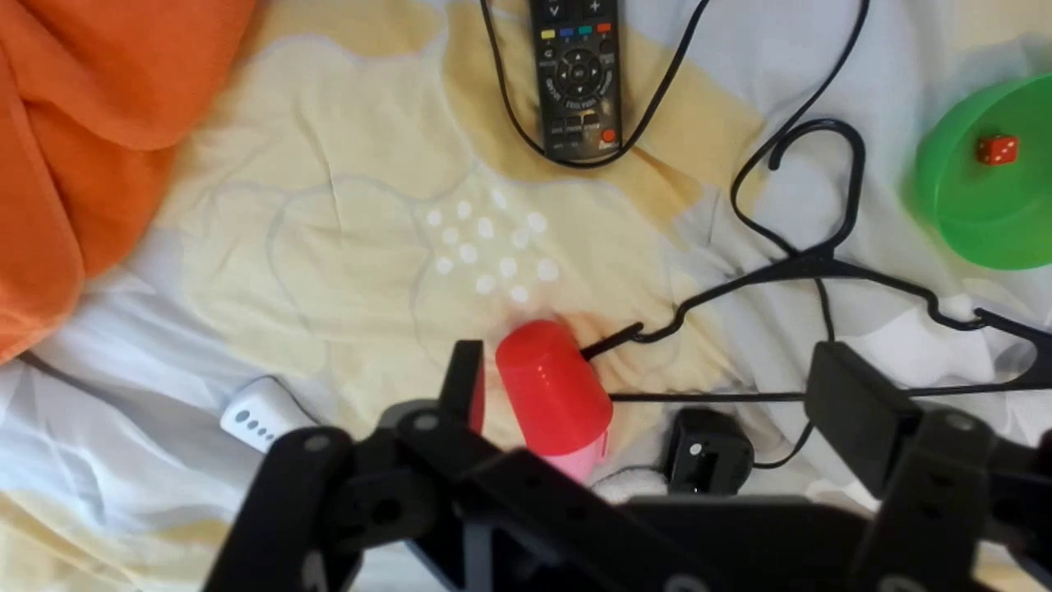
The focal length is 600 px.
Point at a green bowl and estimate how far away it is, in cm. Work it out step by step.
Location: (984, 202)
Edges: (983, 90), (983, 265)
Size in pixels = 265 - 90 = 175 px
Real size ~ 10.8 cm
Distance from the camera = focal length * real size / size in pixels = 600 * 10.8 / 175 = 37.0 cm
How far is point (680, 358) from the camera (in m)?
0.475
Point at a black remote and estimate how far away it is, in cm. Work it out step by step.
Location: (568, 80)
Edges: (538, 81), (619, 75)
Size in pixels = sqrt((619 - 538)**2 + (81 - 75)**2) = 81 px
Real size ~ 4.8 cm
Distance from the camera = focal length * real size / size in pixels = 600 * 4.8 / 81 = 35.6 cm
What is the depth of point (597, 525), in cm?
8.1
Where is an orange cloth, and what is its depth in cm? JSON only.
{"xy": [115, 64], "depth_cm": 35.0}
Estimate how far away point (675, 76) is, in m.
0.367
